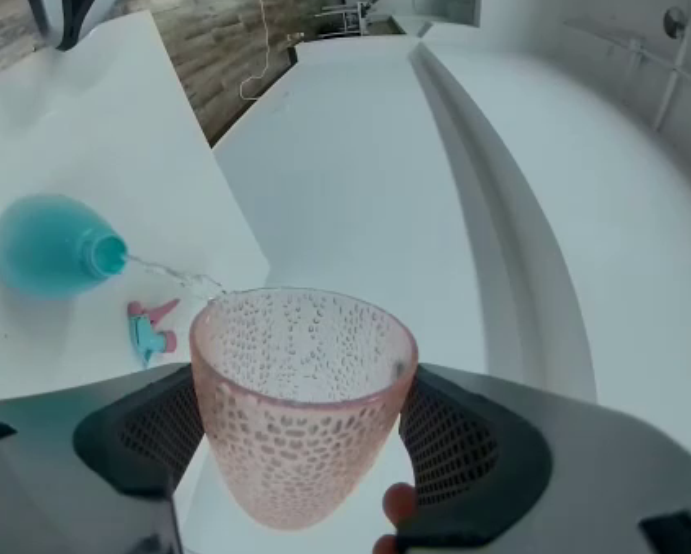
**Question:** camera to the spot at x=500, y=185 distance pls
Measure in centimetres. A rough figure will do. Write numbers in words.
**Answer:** eighty-one centimetres

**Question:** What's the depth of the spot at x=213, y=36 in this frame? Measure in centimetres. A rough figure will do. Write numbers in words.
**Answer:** one hundred two centimetres

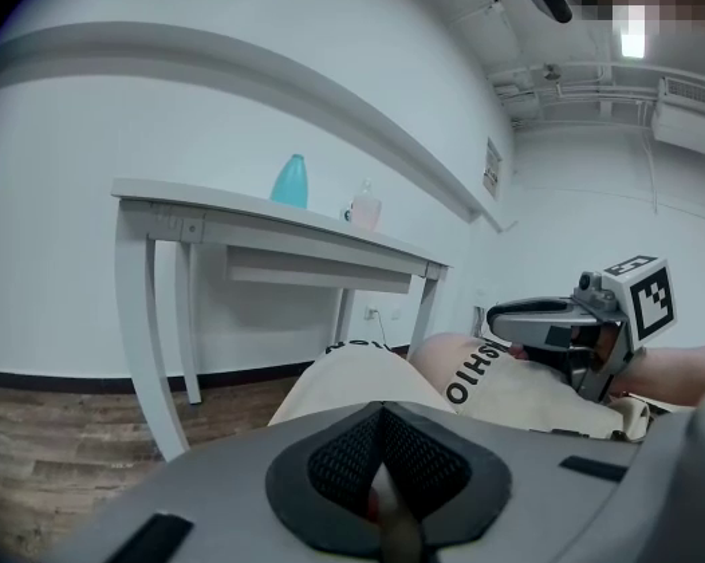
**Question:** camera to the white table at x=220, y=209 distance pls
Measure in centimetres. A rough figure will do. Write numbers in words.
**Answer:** twenty-seven centimetres

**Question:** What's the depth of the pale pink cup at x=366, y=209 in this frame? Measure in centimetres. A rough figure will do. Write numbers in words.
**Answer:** fifty centimetres

